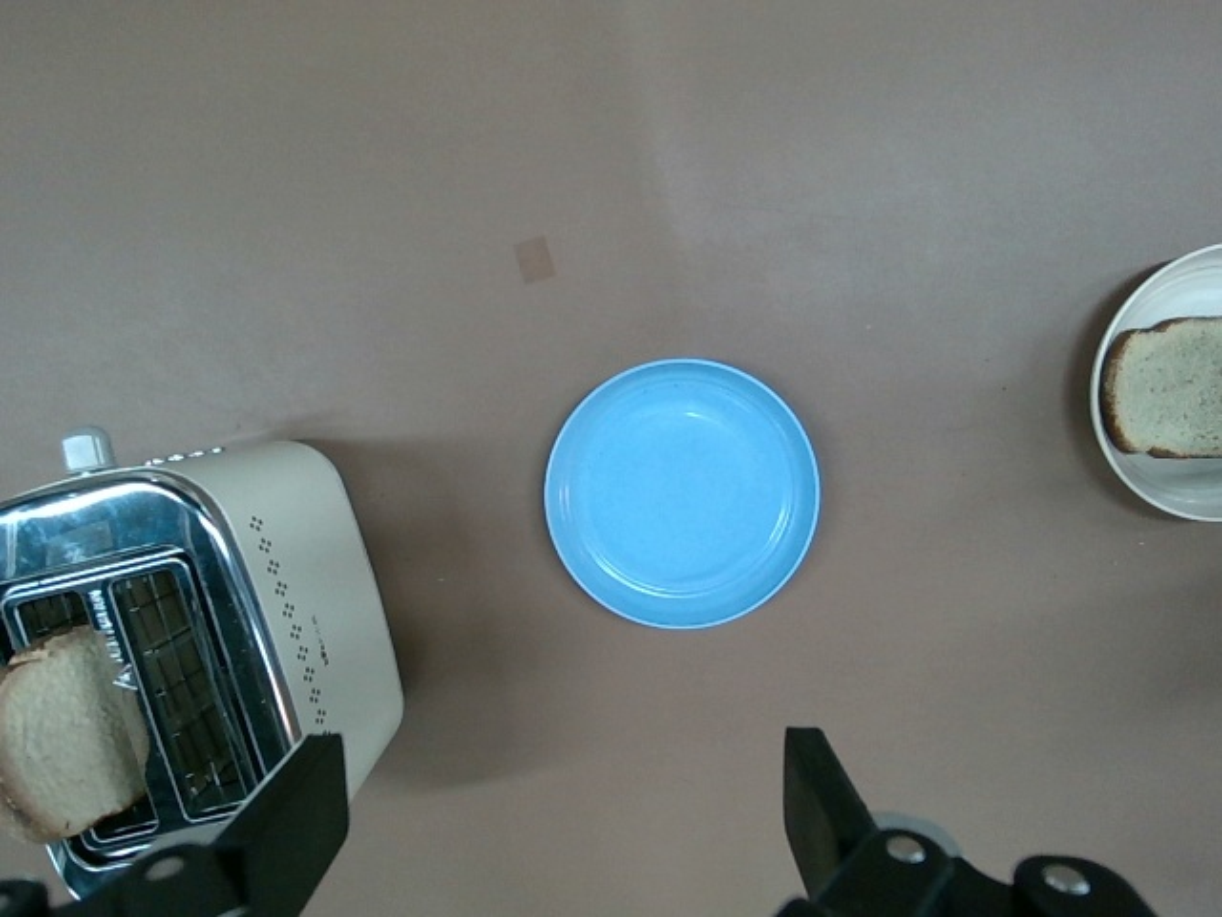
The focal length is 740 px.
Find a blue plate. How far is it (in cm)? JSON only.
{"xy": [680, 488], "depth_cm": 54.8}
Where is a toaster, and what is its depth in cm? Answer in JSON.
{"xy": [218, 568], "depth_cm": 38.2}
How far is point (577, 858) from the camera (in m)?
0.598
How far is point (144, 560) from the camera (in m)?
0.380
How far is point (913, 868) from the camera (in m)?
0.099
